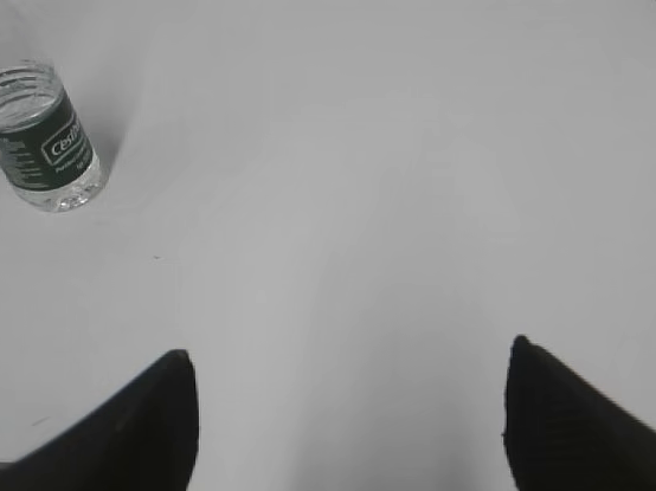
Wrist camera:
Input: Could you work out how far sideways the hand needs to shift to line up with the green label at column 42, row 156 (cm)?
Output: 18.8 centimeters to the left
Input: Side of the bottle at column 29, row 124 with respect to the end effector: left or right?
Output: Left
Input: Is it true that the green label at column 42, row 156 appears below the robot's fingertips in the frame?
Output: No
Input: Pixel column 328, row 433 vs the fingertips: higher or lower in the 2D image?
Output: Lower
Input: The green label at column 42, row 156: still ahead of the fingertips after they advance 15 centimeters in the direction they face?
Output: Yes
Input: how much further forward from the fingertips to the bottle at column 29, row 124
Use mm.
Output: 254 millimeters
